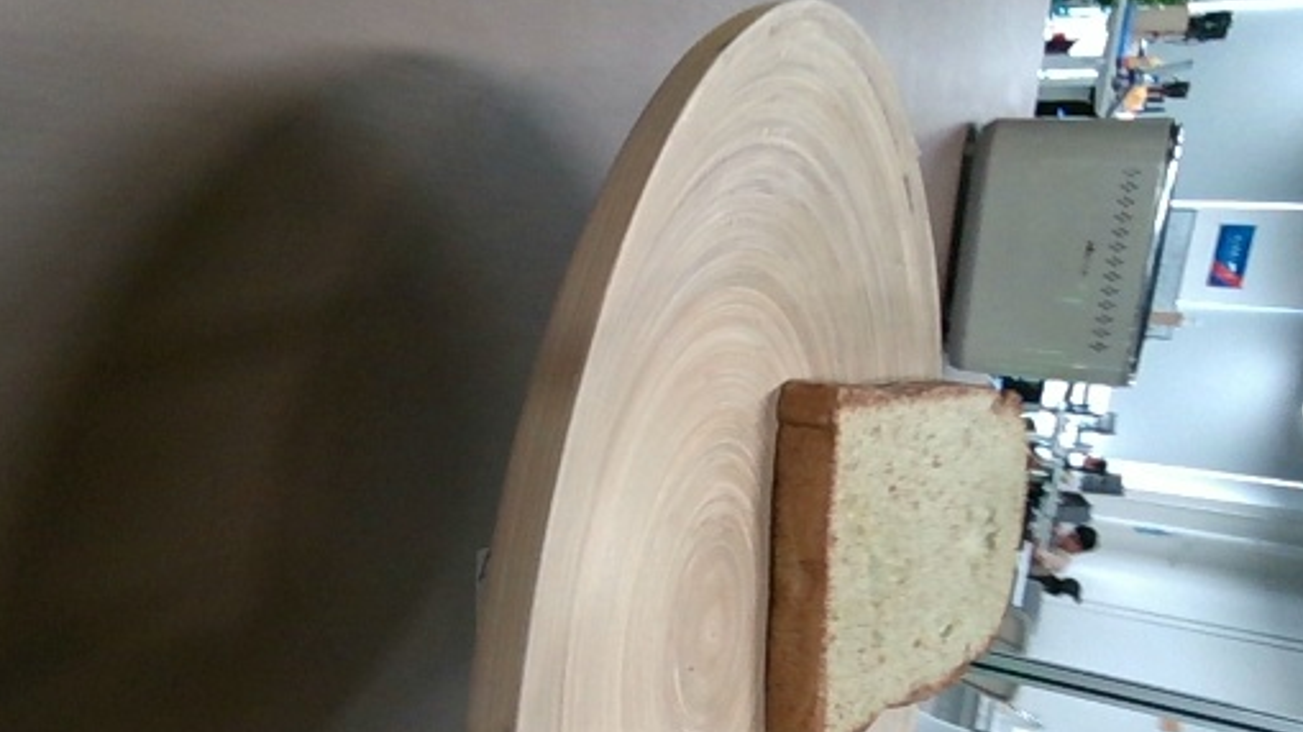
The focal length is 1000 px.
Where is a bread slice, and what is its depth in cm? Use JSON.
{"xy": [899, 482], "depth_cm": 30.1}
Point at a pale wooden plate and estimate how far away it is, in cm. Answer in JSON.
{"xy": [751, 254], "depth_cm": 23.5}
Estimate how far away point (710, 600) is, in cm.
26.0
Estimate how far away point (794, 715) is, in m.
0.295
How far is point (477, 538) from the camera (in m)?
0.269
